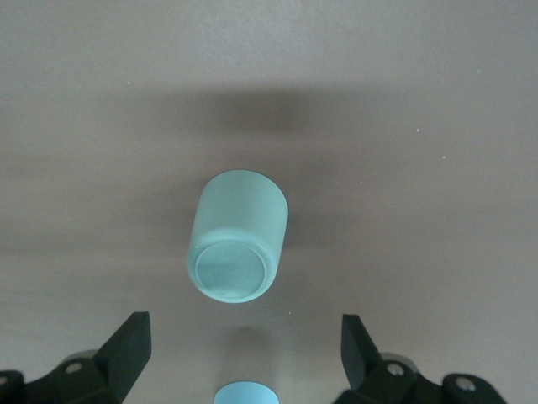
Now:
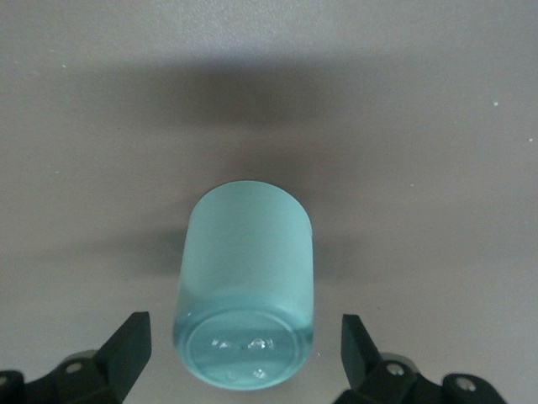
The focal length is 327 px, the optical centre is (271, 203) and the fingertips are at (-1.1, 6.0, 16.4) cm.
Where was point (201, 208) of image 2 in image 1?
[209, 186]
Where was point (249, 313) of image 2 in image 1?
[237, 244]
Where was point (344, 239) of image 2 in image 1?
[313, 220]
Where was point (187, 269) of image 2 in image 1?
[197, 220]
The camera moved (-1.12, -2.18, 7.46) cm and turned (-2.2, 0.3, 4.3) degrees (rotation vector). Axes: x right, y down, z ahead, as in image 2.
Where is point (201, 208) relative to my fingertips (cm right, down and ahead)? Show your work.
Same point in image 1: (209, 186)
Lens distortion: small
With the camera's turn undone = (209, 186) rotated by (2.2, -0.3, -4.3) degrees = (205, 178)
Disparity in y = 178 − 208 = -30 px
Pixels from centre = 178 − 203 = -25 px
Depth = (focal length × move down − pixels from centre × move ahead) ÷ disparity = (327 × (-2.18) − (-25) × 7.46) ÷ (-30) = (-712.86 − (-186.5)) ÷ (-30) = -526.36 ÷ (-30) = 17.5 cm
Right of the camera = (x − centre x) × depth ÷ focal length = (201 − 271) × 17.5 ÷ 327 = -3.7 cm
Down from the camera = (y − centre y) × depth ÷ focal length = (208 − 203) × 17.5 ÷ 327 = 0.3 cm
Offset = (right, down, depth) − fingertips = (-3.7, 0.3, 17.5) − (-1.1, 6.0, 16.4) = (-2.6, -5.7, 1.1) cm
Between the fingers? no
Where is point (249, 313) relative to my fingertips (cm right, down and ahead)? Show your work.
Same point in image 1: (237, 244)
Lens distortion: small
With the camera's turn undone = (237, 244) rotated by (2.2, -0.3, -4.3) degrees = (238, 234)
Disparity in y = 234 − 313 = -79 px
Pixels from centre = 234 − 203 = 31 px
Depth = (focal length × move down − pixels from centre × move ahead) ÷ disparity = (327 × (-2.18) − 31 × 7.46) ÷ (-79) = (-712.86 − 231.26) ÷ (-79) = -944.12 ÷ (-79) = 12.0 cm
Right of the camera = (x − centre x) × depth ÷ focal length = (249 − 271) × 12.0 ÷ 327 = -0.8 cm
Down from the camera = (y − centre y) × depth ÷ focal length = (313 − 203) × 12.0 ÷ 327 = 4.0 cm
Offset = (right, down, depth) − fingertips = (-0.8, 4.0, 12.0) − (-1.1, 6.0, 16.4) = (0.3, -2.0, -4.4) cm
Between the fingers? no
